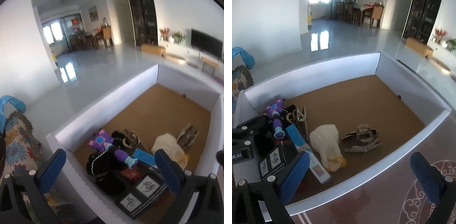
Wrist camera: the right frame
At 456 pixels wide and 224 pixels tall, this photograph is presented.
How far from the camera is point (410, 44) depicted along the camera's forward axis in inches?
88.66

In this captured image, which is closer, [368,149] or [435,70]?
[368,149]

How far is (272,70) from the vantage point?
1573mm

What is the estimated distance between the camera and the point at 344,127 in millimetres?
293

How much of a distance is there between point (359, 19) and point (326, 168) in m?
4.551

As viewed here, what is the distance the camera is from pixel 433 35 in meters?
1.942

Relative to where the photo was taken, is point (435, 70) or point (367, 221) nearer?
point (367, 221)

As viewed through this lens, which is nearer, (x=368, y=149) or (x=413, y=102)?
(x=368, y=149)

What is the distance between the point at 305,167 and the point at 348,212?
6.50 inches

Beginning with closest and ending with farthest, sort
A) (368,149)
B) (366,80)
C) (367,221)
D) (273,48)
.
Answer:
(367,221)
(368,149)
(366,80)
(273,48)

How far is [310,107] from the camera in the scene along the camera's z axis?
33.0 cm

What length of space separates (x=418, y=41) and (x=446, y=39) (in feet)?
2.556

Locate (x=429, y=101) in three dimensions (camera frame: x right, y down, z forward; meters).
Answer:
(0.217, -0.030, 0.256)

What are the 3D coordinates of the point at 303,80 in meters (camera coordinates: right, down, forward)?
(-0.132, -0.098, 0.366)

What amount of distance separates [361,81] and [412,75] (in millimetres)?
173

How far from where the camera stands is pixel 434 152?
24.2 cm

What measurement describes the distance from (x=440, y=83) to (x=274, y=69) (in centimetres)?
266.7

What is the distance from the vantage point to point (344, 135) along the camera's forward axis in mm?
279

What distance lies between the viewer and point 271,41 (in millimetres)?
1489

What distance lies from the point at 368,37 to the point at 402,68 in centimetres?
281.7

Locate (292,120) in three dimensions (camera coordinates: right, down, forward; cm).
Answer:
(-13.4, 2.0, 29.4)

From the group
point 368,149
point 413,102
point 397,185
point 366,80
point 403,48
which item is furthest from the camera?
point 403,48

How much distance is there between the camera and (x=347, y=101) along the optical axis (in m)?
0.345
